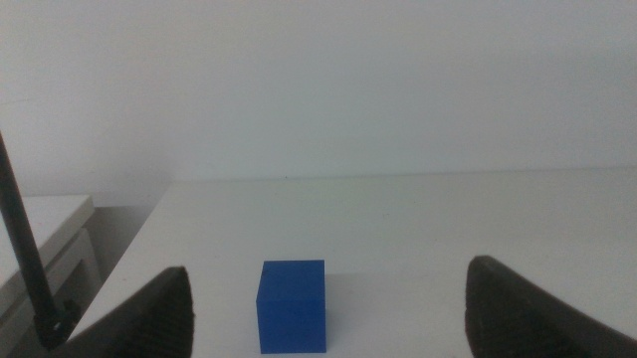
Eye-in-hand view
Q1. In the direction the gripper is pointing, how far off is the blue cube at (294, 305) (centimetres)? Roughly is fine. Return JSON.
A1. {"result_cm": 17}

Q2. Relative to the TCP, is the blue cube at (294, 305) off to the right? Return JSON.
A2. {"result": false}

